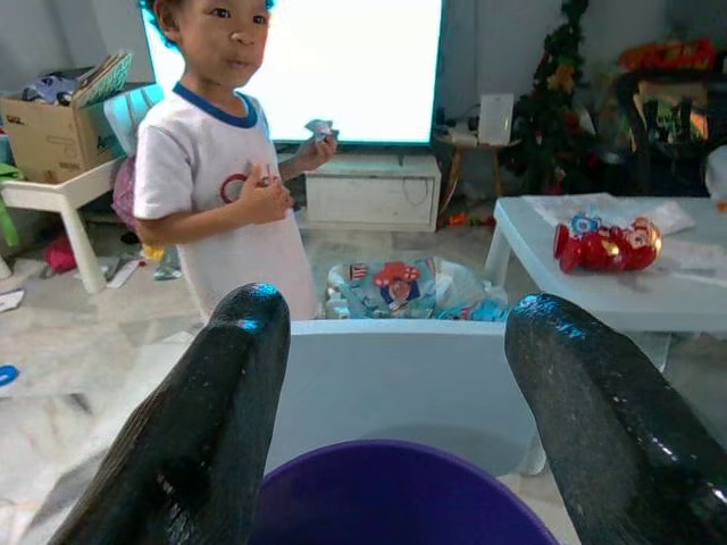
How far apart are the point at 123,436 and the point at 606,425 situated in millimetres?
66

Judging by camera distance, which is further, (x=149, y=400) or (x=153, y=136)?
(x=153, y=136)

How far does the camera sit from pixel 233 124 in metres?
0.739

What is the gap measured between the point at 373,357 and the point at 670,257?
77.8cm

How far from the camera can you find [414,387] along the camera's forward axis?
478mm

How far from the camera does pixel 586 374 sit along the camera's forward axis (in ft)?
0.233

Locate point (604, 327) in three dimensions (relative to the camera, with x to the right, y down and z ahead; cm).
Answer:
(4.1, 1.0, 8.0)

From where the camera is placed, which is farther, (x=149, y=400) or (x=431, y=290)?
(x=431, y=290)

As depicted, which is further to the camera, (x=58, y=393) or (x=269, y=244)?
(x=58, y=393)

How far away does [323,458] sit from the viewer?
1.272 ft

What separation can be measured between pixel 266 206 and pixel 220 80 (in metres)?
0.206

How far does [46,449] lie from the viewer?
106.9 centimetres

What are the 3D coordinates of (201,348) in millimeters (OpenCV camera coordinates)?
(-26, 12, 72)

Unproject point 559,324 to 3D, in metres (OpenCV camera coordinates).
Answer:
(0.035, 0.010, 0.084)

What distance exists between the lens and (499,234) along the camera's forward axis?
1179 millimetres

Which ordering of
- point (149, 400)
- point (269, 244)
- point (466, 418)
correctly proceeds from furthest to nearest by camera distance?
1. point (269, 244)
2. point (466, 418)
3. point (149, 400)

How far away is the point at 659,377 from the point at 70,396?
56.49 inches

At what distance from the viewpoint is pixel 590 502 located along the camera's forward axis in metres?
0.072

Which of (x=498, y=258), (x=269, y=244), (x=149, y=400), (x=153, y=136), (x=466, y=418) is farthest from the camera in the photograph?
(x=498, y=258)

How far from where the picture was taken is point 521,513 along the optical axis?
0.342 m

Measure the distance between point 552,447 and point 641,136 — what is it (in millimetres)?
1638

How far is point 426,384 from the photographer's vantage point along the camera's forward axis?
0.475 m

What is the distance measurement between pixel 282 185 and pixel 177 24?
0.274m
